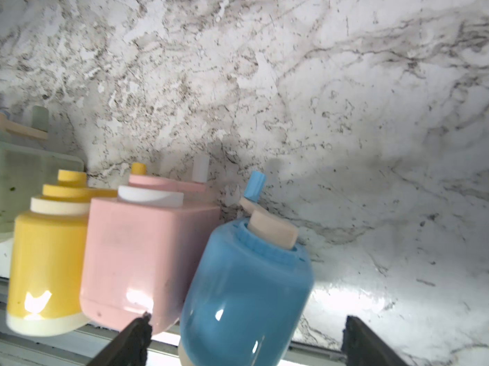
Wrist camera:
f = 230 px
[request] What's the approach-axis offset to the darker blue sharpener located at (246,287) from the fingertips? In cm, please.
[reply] roughly 1.4 cm
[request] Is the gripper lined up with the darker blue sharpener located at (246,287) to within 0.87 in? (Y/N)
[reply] Y
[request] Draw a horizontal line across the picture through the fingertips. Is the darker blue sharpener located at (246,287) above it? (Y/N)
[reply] Y
